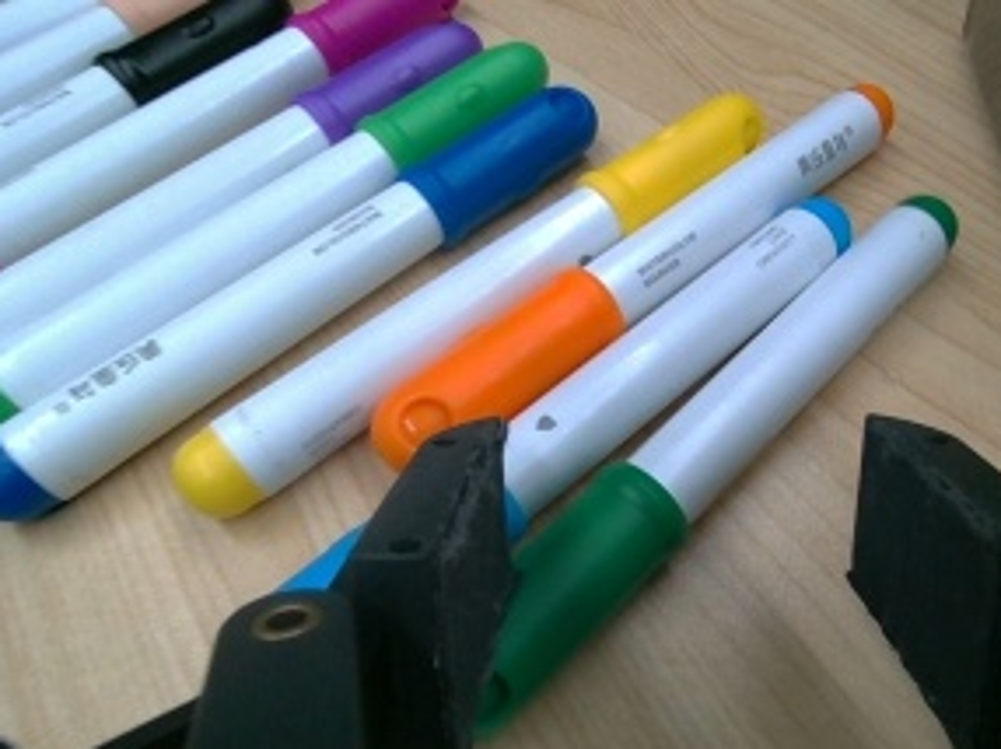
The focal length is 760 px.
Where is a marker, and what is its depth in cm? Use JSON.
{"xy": [61, 446], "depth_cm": 11.9}
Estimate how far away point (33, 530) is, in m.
0.13
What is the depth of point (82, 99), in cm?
16.0
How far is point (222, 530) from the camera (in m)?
0.13
